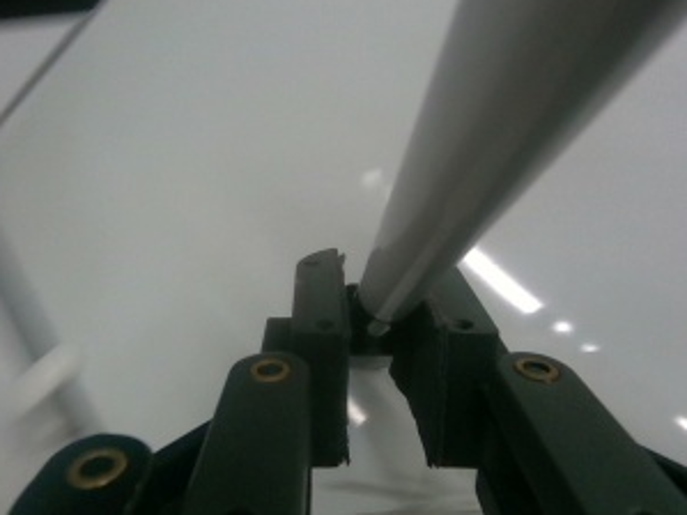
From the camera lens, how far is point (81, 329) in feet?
0.517

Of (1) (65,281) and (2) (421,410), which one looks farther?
(1) (65,281)

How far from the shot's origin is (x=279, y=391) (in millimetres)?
67

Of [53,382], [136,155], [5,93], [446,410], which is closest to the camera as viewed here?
[446,410]

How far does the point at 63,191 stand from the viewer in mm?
180

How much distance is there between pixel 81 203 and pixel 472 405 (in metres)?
0.156

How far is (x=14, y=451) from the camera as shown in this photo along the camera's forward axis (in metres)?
0.166

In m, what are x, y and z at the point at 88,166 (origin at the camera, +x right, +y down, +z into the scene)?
(-0.093, -0.033, 0.179)

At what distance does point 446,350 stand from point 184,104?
0.464 feet

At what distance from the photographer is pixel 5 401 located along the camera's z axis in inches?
6.96

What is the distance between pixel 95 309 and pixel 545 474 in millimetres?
146

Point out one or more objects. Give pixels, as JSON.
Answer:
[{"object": "pale grey marker", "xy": [483, 162]}]

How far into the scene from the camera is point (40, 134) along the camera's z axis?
0.640ft

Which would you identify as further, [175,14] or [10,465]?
[175,14]

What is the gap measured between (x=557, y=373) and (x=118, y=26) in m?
0.204

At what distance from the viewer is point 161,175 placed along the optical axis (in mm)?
171

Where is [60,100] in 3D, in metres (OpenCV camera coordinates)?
(-0.114, -0.063, 0.197)

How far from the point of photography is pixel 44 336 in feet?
0.646
